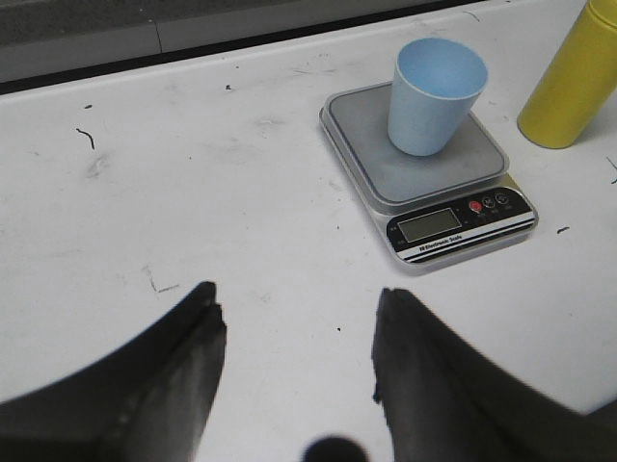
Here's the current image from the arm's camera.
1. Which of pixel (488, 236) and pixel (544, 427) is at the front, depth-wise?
pixel (544, 427)
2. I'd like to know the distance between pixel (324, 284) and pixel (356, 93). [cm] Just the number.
20.2
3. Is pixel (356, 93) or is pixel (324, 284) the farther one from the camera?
pixel (356, 93)
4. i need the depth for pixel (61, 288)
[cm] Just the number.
38.5
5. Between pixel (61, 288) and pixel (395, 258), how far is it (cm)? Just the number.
27.5
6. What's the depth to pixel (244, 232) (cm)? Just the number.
42.7
